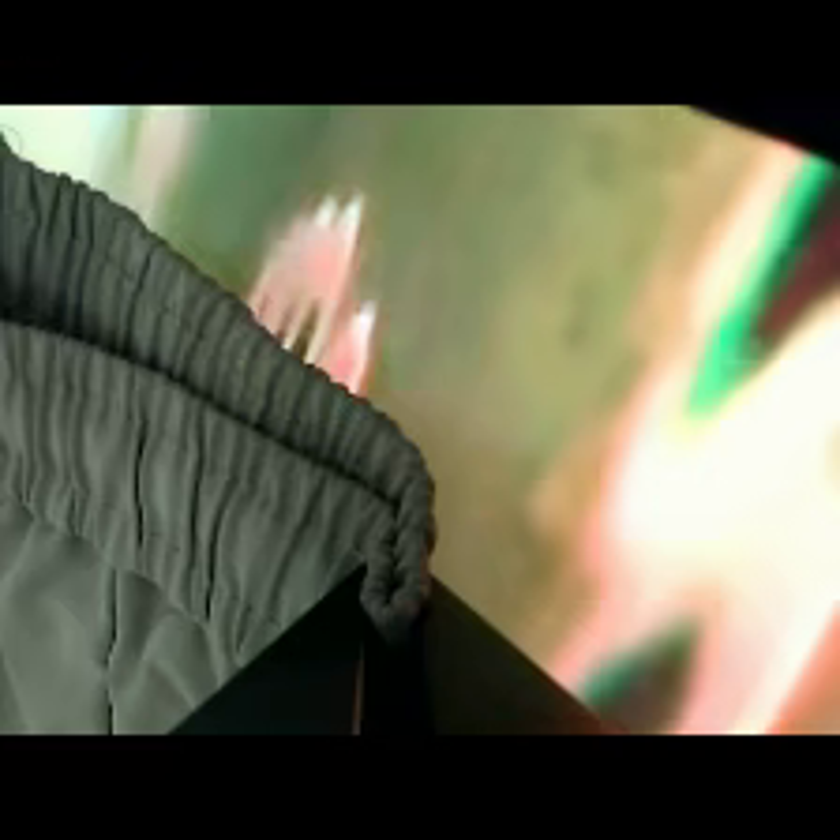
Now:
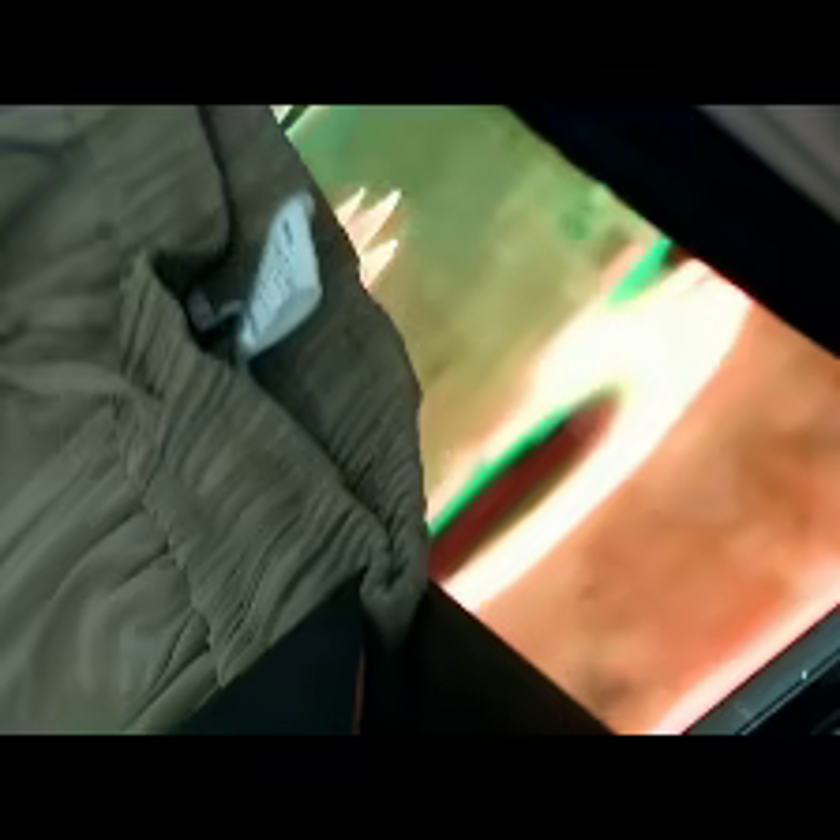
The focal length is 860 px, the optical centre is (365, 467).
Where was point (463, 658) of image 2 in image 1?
on the gripper
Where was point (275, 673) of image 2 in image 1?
on the gripper
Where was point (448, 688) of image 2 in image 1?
on the gripper
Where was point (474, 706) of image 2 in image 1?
on the gripper
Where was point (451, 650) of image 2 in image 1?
on the gripper
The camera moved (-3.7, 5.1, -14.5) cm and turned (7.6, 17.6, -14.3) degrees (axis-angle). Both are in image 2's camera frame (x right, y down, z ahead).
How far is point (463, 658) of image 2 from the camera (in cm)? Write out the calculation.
Match in image 1: it moves with the camera, so can't triangulate
Depth ≈ 14.7 cm
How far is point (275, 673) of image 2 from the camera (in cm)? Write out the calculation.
Match in image 1: it moves with the camera, so can't triangulate
Depth ≈ 14.0 cm
